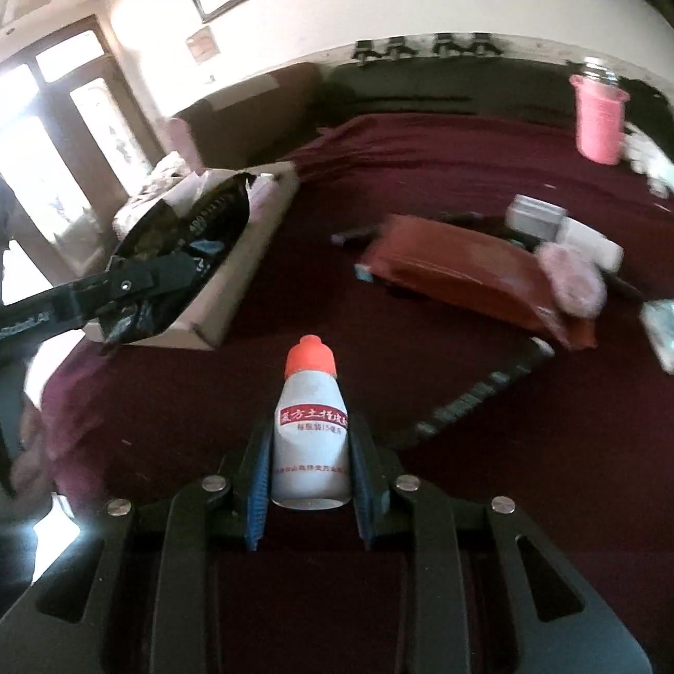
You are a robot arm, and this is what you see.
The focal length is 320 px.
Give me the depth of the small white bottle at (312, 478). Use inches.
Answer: 3.6 in.
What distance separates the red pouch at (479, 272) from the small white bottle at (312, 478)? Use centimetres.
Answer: 16.3 cm.
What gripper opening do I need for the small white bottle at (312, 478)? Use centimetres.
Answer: 2.5 cm.
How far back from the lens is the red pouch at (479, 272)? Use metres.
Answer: 0.180 m.
